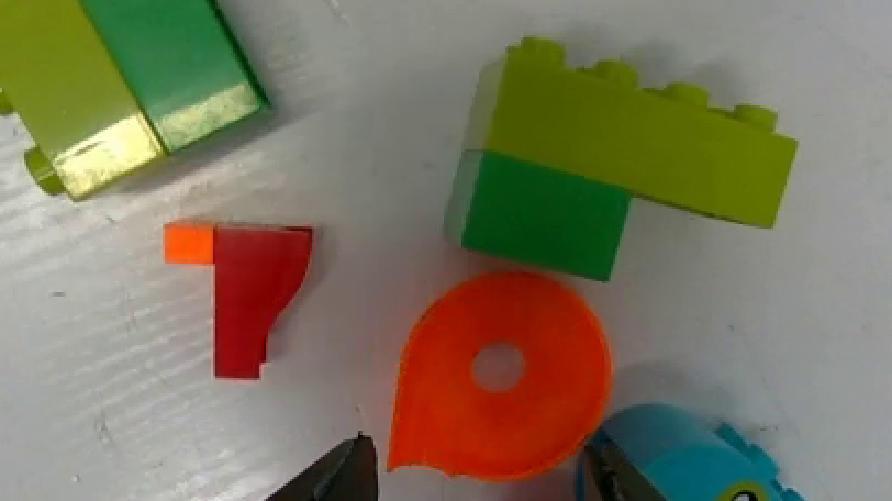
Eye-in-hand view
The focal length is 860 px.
> How far must the arm move sideways so the gripper is aligned with the orange disc-shaped lego at 458,427? Tell me briefly.
Looks like 0.6cm left.
> How far is the orange disc-shaped lego at 458,427 in front of your fingers, counting only the gripper's forward direction? Tell me briefly.
About 2.9cm, forward only.
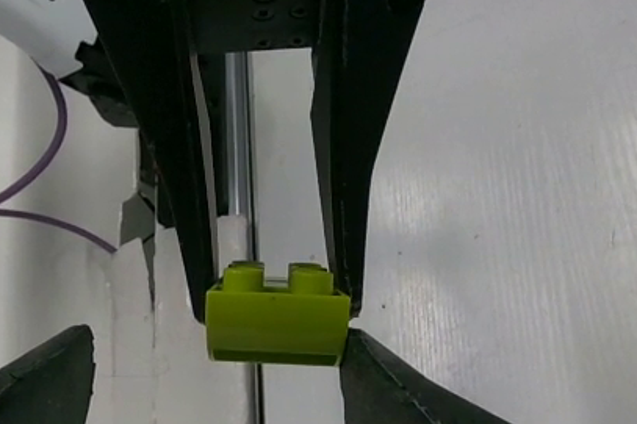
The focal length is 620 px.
> How far must the arm move sideways so the gripper is aligned with the yellow-green lego at 291,321? Tell me briefly.
Looks like 1.8cm right.
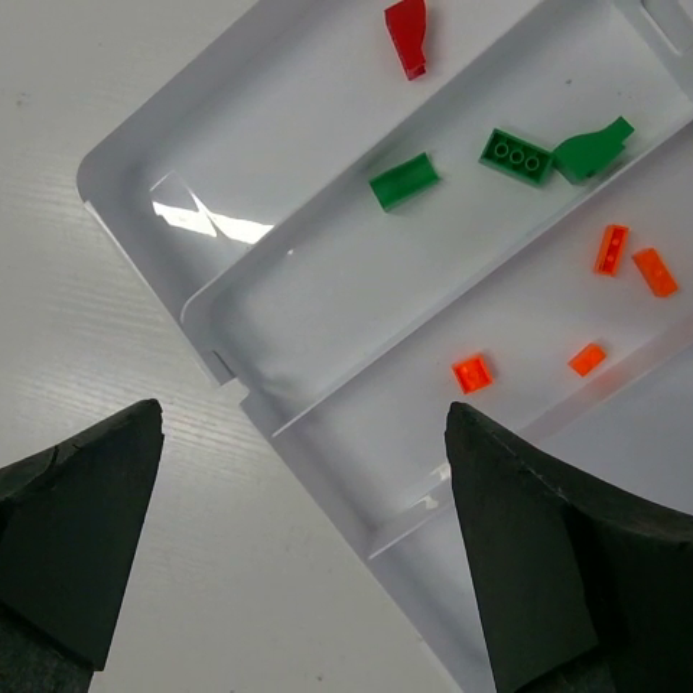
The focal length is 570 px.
> How far must the arm move sideways so the gripper is aligned with the small orange lego at 472,374? Tell me briefly.
Looks like 8.3cm right.
